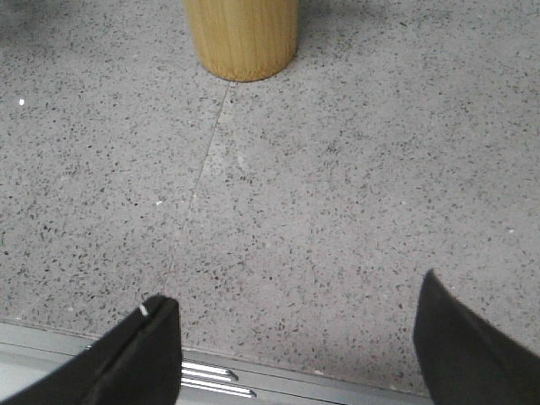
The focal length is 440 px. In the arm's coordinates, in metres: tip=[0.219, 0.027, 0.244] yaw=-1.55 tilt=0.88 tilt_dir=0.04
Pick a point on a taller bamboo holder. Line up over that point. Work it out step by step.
Taller bamboo holder: pixel (244, 33)
Where the gripper would land: (307, 392)
Error right in the picture ≈ -0.033 m
Error up in the picture ≈ 0.213 m
Picture right, in the arm's axes = (cos(yaw), sin(yaw)) = (cos(-1.55), sin(-1.55)) = (0.021, -1.000)
Picture up, in the arm's axes = (-sin(yaw), cos(yaw)) = (1.000, 0.021)
Move = error right · picture right + error up · picture up = -0.033 · (0.021, -1.000) + 0.213 · (1.000, 0.021) = (0.212, 0.037) m
Goal = tip + move = (0.219, 0.027) + (0.212, 0.037) = (0.431, 0.064) m
Distance to move = √(0.212² + 0.037²) = 0.215 m
Lined up already (within 0.02 m)? 0.215 ≥ 0.02, so no
